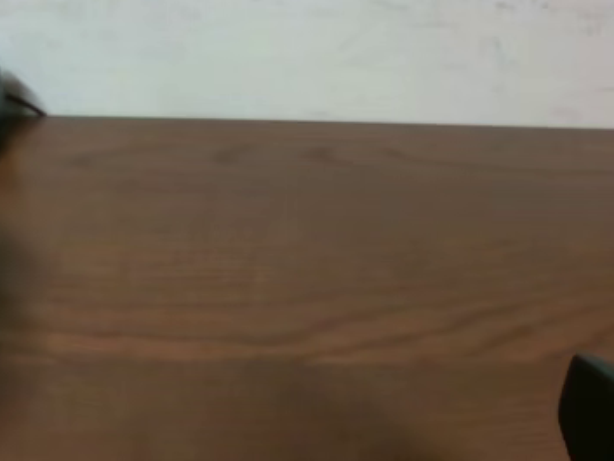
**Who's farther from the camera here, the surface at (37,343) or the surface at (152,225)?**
surface at (152,225)

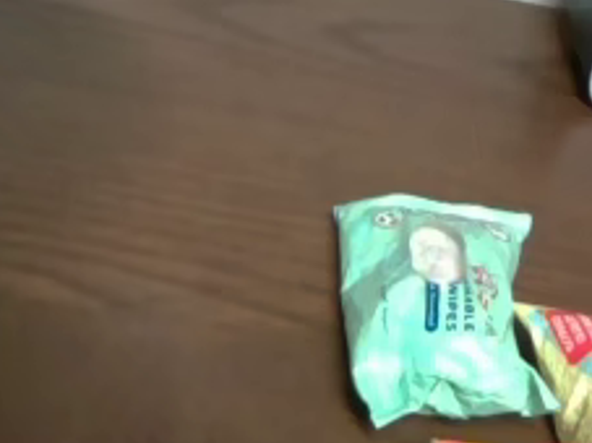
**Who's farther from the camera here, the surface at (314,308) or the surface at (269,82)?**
surface at (269,82)

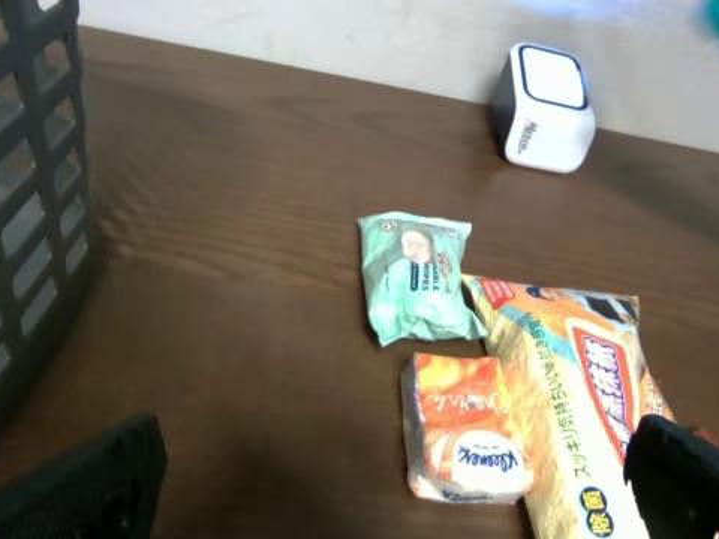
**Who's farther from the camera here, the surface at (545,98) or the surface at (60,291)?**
surface at (545,98)

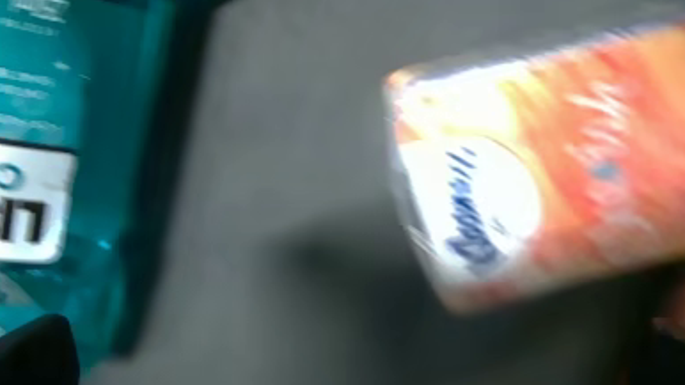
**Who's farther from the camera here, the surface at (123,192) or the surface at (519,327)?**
surface at (519,327)

